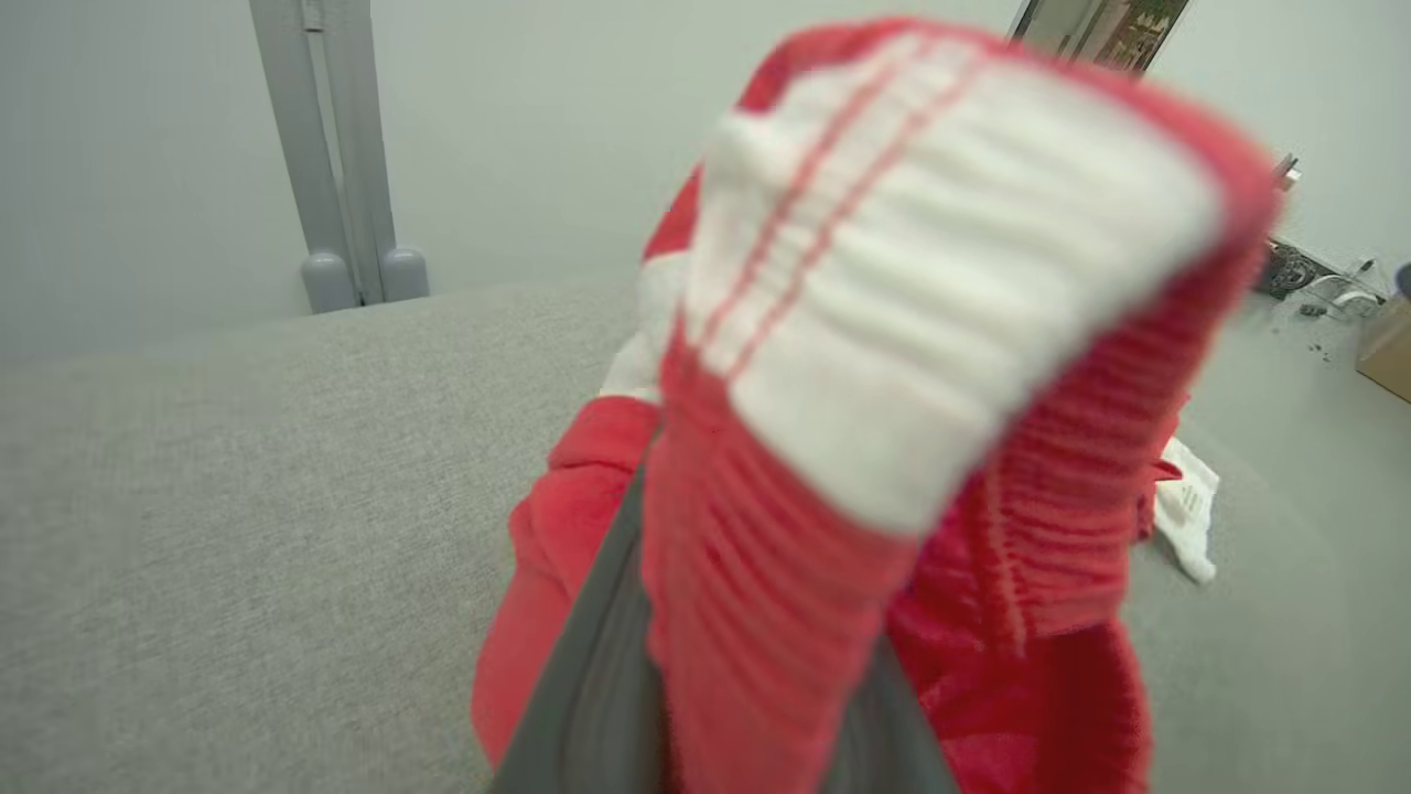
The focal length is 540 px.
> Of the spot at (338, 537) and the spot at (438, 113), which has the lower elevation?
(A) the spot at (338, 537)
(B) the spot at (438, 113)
(A) the spot at (338, 537)
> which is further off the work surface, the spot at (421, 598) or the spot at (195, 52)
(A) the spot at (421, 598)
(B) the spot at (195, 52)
(B) the spot at (195, 52)
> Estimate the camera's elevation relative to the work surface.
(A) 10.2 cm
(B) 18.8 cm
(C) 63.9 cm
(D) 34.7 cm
(B) 18.8 cm
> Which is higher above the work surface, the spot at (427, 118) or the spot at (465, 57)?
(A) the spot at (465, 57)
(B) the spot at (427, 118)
(A) the spot at (465, 57)
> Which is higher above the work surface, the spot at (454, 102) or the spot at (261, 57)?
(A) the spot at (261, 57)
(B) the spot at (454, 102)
(A) the spot at (261, 57)
